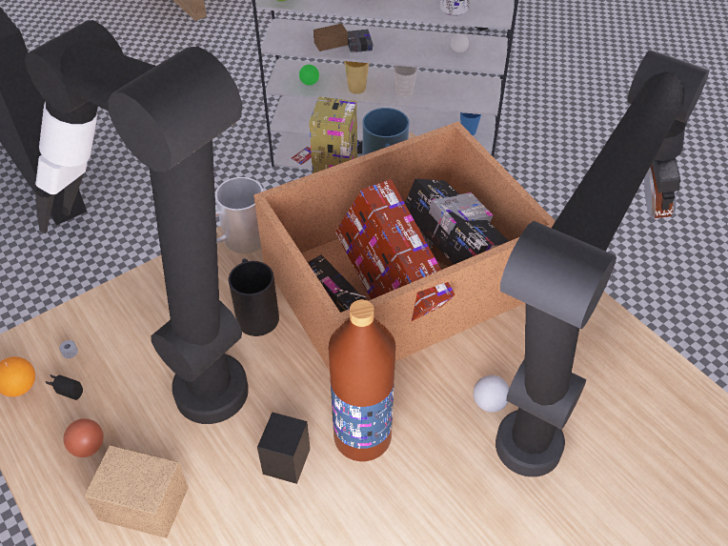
What's the range from the camera to the box at column 137, row 491? Don't use digits.
Four feet.

What's the range from the camera to the charger at column 67, row 387? Don't use digits.
Four feet.

What's the range from the camera to the mug at column 238, row 220? Don't use digits.
Five feet.

What's the range from the camera to pixel column 68, row 188? Don't use digits.
Four feet.

What's the range from the camera to pixel column 345, row 441? Don't use digits.
Four feet.

